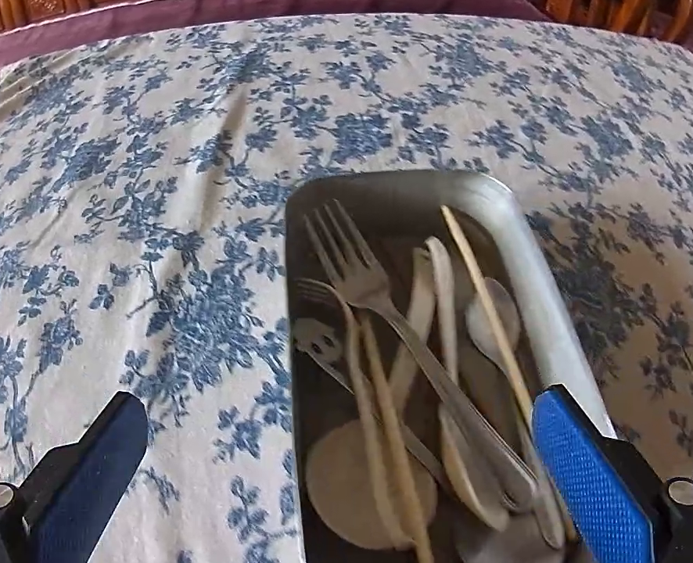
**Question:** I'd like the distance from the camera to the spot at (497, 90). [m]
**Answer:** 0.424 metres

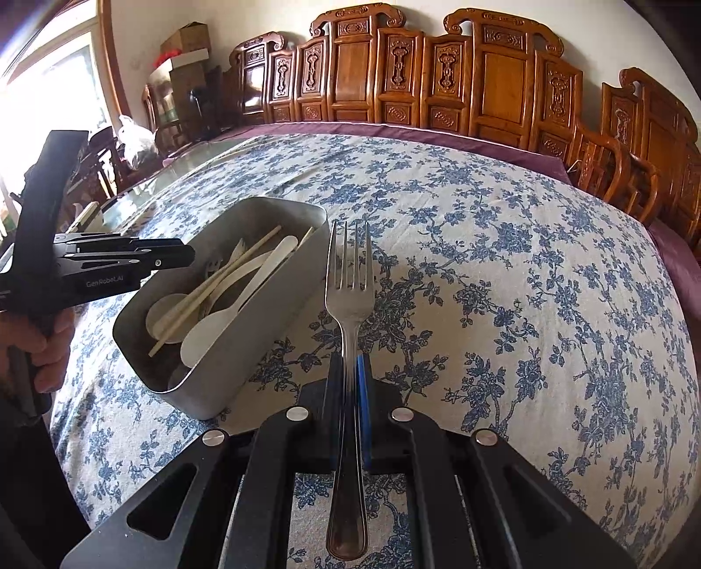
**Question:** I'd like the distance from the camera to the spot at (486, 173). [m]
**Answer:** 0.395 metres

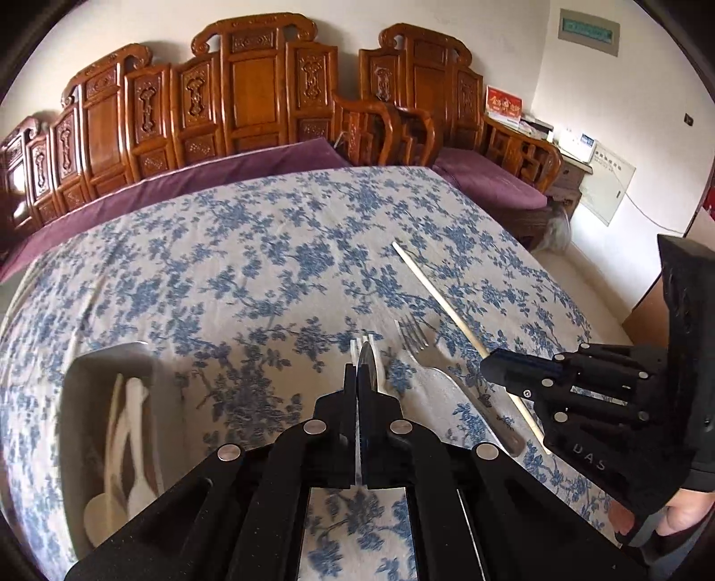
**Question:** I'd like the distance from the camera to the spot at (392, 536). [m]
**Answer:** 0.148 metres

